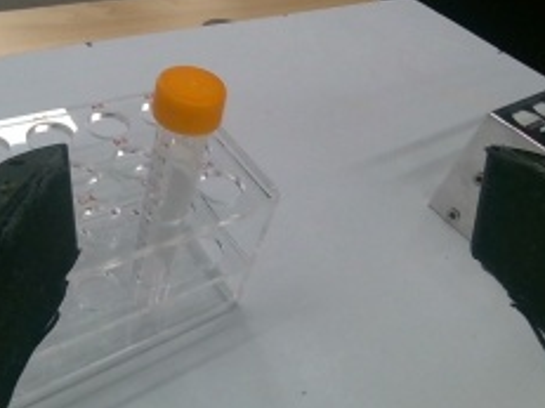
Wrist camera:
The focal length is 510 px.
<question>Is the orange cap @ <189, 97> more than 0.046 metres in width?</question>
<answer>no</answer>
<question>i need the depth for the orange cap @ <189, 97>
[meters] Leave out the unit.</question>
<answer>0.145</answer>
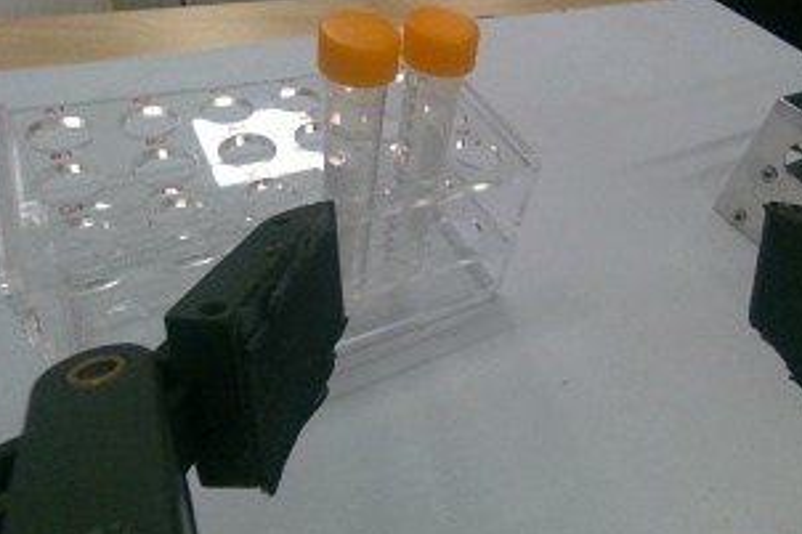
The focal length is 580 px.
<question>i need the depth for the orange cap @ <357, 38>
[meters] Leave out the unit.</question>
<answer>0.143</answer>
